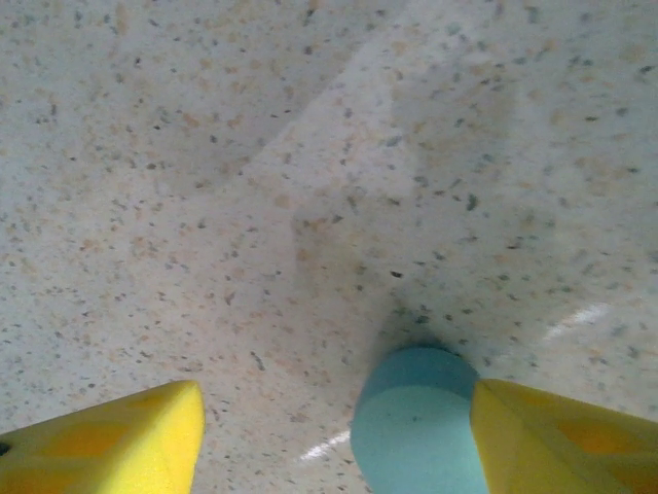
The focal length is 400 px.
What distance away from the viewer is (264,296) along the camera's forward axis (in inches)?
5.08

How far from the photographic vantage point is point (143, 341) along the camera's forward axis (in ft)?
0.49

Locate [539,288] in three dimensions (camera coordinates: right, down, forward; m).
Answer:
(0.055, 0.010, 0.106)

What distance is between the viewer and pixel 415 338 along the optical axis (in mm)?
119

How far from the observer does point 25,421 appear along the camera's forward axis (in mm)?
183

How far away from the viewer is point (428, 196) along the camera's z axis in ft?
0.35

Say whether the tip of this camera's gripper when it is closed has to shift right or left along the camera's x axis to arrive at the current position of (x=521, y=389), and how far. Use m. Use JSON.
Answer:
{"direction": "right", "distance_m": 0.038}

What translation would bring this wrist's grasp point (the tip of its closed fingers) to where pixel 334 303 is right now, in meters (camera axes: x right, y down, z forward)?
(0.000, -0.019, 0.030)

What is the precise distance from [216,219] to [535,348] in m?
0.10

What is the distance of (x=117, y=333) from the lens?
5.94 inches

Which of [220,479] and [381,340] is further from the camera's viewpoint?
[220,479]

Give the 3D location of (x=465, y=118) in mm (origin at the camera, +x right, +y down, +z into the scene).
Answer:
(33, -32, 98)

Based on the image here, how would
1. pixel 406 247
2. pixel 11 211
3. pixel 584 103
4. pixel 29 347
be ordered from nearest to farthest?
pixel 584 103
pixel 406 247
pixel 11 211
pixel 29 347

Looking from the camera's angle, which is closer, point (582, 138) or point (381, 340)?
point (582, 138)

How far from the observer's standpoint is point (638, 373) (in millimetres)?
105

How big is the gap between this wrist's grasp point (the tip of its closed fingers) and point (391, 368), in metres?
0.02

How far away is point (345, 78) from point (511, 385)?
0.08 metres

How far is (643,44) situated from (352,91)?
0.06 m

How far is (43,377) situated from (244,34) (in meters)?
0.16

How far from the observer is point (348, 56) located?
0.331 feet

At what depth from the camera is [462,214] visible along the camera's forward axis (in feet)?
0.35

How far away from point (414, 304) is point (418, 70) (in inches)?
2.45

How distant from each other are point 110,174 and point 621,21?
14.3cm

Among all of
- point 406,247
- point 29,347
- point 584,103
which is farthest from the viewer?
point 29,347

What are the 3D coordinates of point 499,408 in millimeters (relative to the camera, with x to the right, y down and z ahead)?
(33, 31, 79)

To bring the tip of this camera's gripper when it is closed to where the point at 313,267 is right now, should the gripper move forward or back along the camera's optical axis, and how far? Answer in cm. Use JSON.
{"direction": "forward", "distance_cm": 2.8}
